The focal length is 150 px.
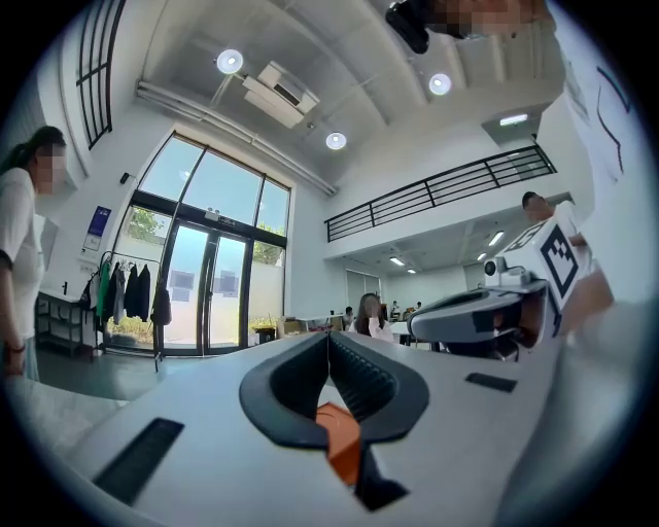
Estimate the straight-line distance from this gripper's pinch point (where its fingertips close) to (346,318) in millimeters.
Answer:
4456

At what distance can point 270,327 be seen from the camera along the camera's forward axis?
2801 millimetres

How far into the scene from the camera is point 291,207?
3920 millimetres

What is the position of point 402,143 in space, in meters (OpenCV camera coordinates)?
(1.983, -3.029, 3.301)

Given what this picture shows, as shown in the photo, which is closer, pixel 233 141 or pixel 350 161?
pixel 233 141

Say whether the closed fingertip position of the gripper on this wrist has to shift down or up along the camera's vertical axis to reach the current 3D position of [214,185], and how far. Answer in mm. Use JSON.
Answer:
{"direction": "up", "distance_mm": 1566}

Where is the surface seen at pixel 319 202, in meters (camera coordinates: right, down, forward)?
(-0.213, -1.744, 4.640)

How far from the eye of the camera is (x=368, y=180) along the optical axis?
3.92m

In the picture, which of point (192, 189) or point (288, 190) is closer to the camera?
point (192, 189)

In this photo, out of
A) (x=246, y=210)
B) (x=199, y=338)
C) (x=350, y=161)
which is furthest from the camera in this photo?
(x=350, y=161)

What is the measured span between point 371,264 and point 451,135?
4.63 m

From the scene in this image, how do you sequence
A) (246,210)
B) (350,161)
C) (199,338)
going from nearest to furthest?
(199,338), (246,210), (350,161)

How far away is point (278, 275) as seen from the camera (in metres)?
3.51

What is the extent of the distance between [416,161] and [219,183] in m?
4.48

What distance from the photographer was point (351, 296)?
16.555 feet

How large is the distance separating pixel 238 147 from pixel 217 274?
2823mm

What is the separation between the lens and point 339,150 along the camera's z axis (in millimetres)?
4291

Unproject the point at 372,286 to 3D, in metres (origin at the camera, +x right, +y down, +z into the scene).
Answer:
(1.906, 1.178, 6.295)

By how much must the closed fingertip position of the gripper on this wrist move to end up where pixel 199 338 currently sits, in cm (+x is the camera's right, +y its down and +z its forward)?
(-217.2, 130.5, 192.4)

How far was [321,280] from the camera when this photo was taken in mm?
4125

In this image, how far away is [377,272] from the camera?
22.104ft

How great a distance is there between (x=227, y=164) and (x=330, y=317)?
434.7cm

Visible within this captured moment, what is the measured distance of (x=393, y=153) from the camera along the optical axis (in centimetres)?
344.9

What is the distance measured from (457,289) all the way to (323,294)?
5.49 meters

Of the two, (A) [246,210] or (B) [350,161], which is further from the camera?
(B) [350,161]

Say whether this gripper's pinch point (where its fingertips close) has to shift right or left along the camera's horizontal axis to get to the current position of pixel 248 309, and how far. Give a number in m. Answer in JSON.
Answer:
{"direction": "left", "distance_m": 1.553}

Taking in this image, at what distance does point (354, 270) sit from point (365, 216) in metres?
2.18
